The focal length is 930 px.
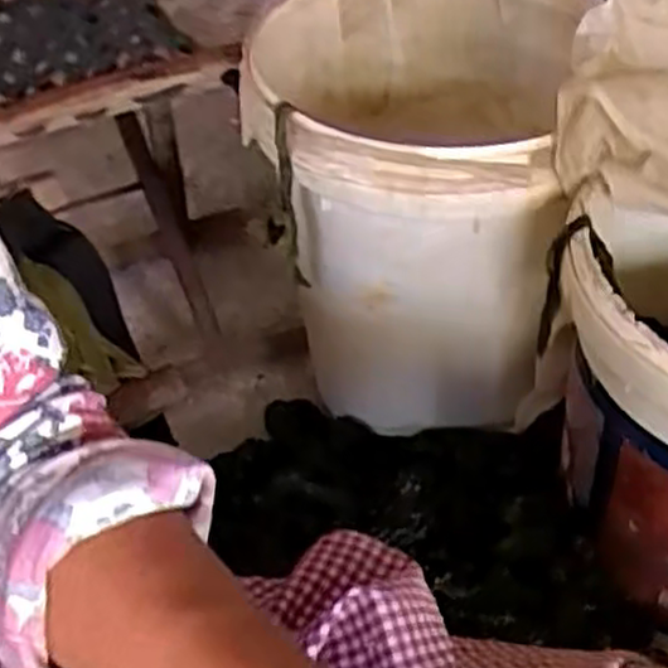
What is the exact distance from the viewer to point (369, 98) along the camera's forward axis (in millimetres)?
900

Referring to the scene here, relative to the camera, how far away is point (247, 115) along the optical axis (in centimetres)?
69.3

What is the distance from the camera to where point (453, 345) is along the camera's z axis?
31.48 inches

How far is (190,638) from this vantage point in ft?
0.78

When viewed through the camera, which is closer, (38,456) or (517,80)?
(38,456)

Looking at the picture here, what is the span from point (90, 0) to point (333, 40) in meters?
0.20

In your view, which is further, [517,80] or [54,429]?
[517,80]

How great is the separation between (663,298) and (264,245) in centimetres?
49.6

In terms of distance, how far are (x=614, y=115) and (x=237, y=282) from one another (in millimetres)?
612

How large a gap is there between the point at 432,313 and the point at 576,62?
0.23m

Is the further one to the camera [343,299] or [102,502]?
[343,299]

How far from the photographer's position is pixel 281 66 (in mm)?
794

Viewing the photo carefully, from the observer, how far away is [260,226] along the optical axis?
1.13 meters

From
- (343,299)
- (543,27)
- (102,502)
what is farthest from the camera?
(543,27)

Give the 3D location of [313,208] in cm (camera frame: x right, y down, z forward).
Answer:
(-1.2, -8.9, 70.8)

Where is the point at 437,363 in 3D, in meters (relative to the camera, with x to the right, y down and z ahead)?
(0.093, 0.027, 0.819)

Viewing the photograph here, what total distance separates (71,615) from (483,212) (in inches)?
18.11

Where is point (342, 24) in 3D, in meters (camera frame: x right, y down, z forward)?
(0.012, -0.262, 0.846)

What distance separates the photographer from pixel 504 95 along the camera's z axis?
0.88m

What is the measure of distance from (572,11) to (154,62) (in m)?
0.35

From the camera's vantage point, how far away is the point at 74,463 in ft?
0.93

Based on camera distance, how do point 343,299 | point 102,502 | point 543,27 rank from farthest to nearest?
point 543,27 > point 343,299 > point 102,502

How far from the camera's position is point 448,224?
2.183 ft
